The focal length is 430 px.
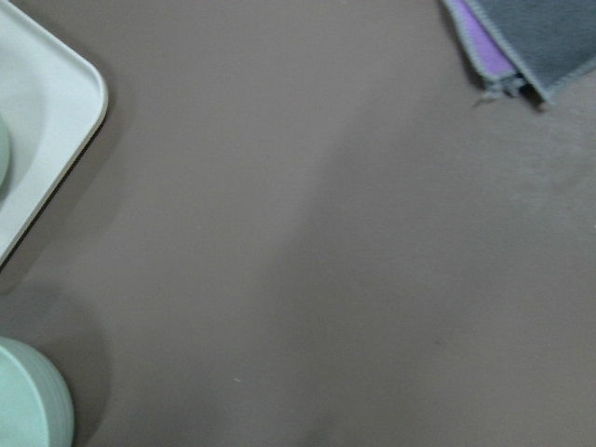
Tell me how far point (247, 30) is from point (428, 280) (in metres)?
0.22

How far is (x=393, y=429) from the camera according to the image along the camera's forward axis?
0.28 m

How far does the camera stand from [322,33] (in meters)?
0.31

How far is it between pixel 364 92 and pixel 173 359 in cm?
23.4

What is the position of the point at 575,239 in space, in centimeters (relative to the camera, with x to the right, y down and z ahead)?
(17.1, 1.1, 26.6)

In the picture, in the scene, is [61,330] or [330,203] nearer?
[330,203]

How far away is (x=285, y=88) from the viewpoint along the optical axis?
1.020 ft

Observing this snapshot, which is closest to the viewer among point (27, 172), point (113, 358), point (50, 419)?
point (50, 419)

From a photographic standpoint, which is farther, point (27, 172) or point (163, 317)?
point (27, 172)

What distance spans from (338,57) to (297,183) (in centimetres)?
9.5

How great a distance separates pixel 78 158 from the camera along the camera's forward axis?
0.34m

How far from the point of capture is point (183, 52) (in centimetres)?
32.9

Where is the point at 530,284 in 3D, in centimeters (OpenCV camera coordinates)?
(14.4, 3.9, 26.9)

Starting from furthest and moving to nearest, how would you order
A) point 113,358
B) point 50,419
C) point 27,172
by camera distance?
point 27,172 > point 113,358 > point 50,419

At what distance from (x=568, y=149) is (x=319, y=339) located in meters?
0.20

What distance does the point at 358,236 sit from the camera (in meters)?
0.29

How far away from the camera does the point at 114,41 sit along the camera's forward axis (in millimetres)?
342

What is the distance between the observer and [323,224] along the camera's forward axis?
298mm

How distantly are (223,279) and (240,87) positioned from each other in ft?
0.47

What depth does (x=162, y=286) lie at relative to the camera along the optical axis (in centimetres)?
31.7

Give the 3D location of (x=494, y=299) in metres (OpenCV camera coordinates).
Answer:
(0.124, 0.049, 0.272)

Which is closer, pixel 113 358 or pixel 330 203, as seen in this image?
pixel 330 203

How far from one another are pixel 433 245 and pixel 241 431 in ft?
0.60
